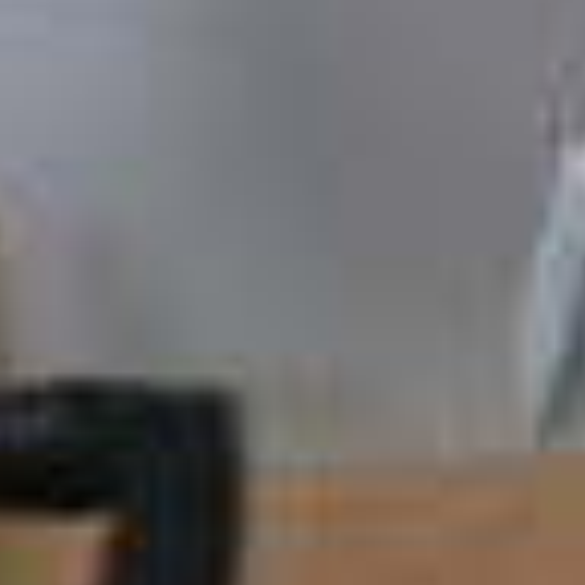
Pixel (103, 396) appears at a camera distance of 11 in.
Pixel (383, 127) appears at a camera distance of 17 in.
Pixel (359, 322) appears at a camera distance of 19 in.
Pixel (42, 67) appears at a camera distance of 17 in.
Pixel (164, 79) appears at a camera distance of 17 in.
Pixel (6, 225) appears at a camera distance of 18 in.
